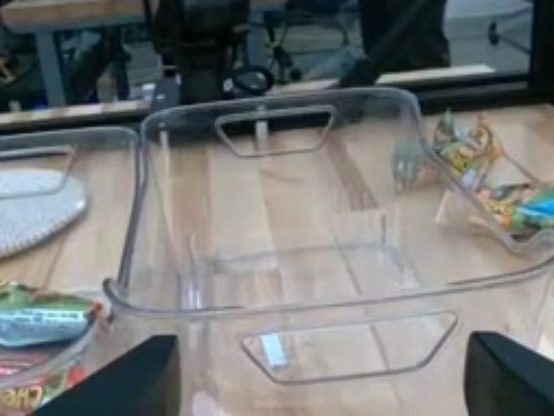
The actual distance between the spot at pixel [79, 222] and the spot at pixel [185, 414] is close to 0.350 metres.
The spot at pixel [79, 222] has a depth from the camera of 0.577 metres.
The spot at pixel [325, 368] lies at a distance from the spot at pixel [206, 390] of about 0.043 metres.
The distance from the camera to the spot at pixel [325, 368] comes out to 0.248 metres.
